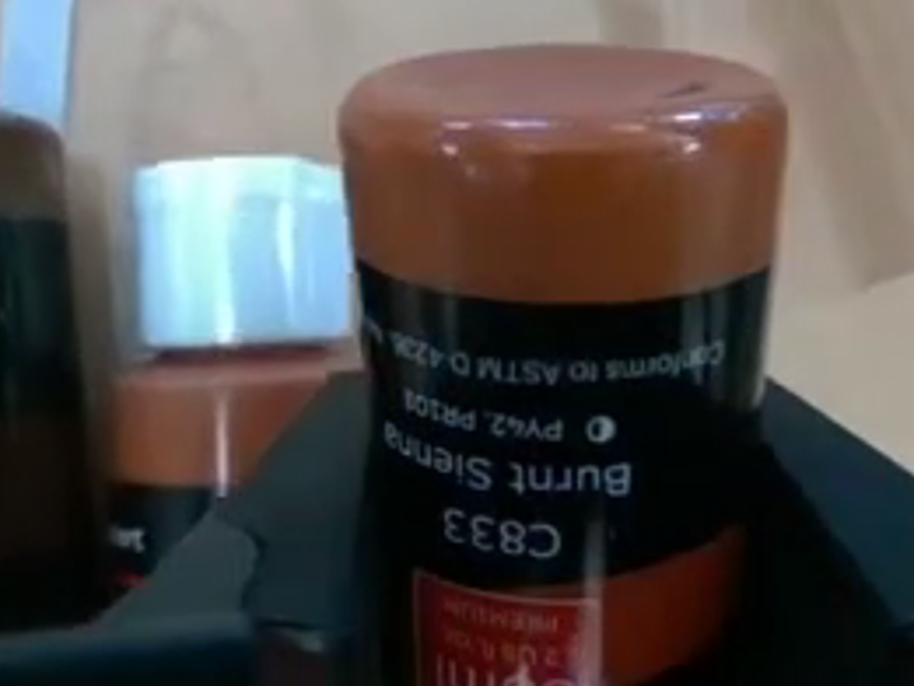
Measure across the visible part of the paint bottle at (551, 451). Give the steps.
Actual span ≈ 2.8 cm
Edge pixels: (372, 451), (751, 451)
Span in the image = 751 - 372 = 379 px
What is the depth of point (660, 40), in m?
0.175
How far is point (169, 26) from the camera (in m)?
0.164
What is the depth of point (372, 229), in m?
0.082
